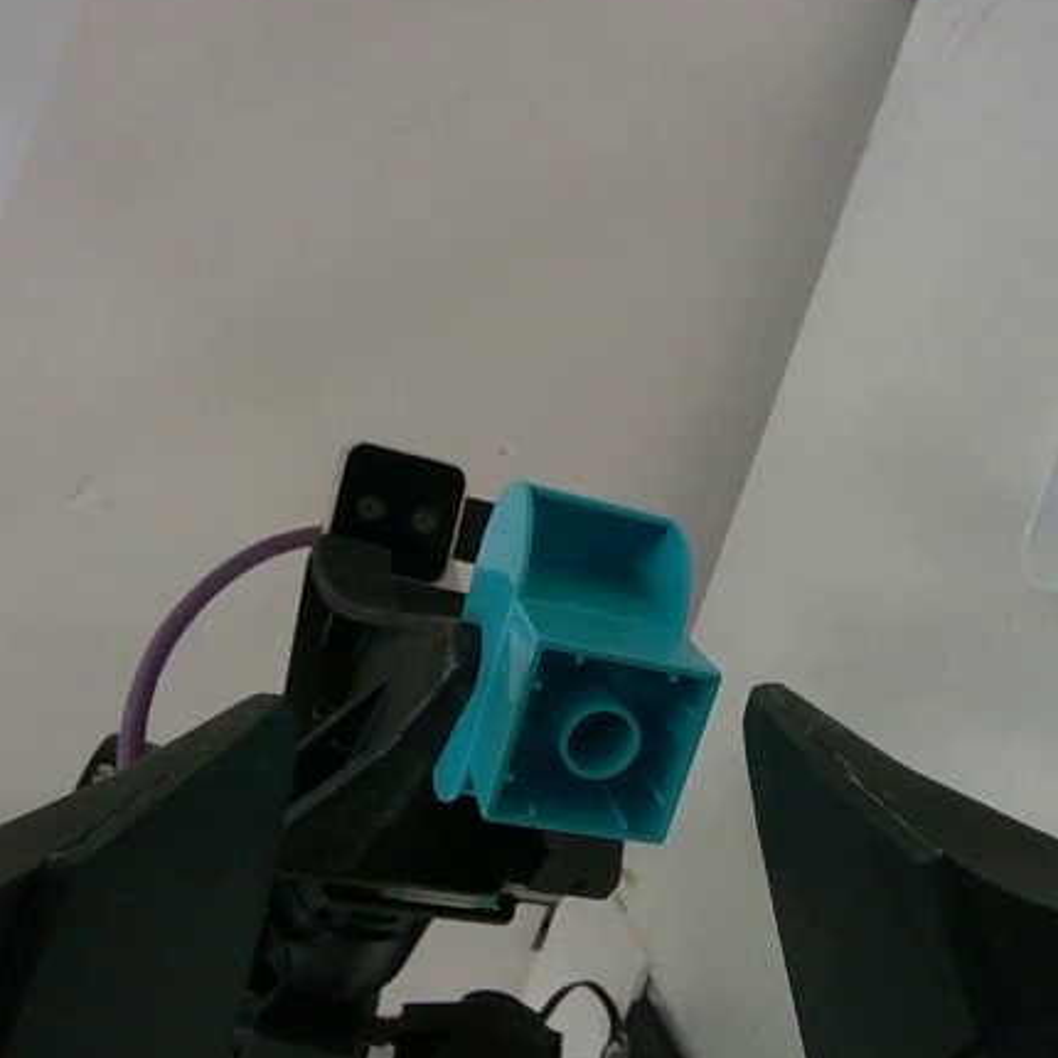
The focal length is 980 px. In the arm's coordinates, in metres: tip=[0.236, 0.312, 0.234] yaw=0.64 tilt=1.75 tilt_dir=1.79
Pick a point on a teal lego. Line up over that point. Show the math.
Teal lego: at (586, 685)
Spot straight below the gripper: (523, 707)
Offset right in the picture: about 0.003 m
Offset up in the picture: about 0.010 m
Picture right, in the arm's axes = (cos(yaw), sin(yaw)) = (cos(0.64), sin(0.64)) = (0.802, 0.597)
Picture up, in the arm's axes = (-sin(yaw), cos(yaw)) = (-0.597, 0.802)
Move = offset right * picture right + offset up * picture up = 0.003 * (0.802, 0.597) + 0.010 * (-0.597, 0.802) = (-0.004, 0.010) m
New position = tip + move = (0.236, 0.312) + (-0.004, 0.010) = (0.232, 0.322) m
Distance to move = sqrt((-0.004)^2 + 0.010^2) = 0.011 m
Already lined up (within 0.02 m)? 0.011 < 0.02, so yes
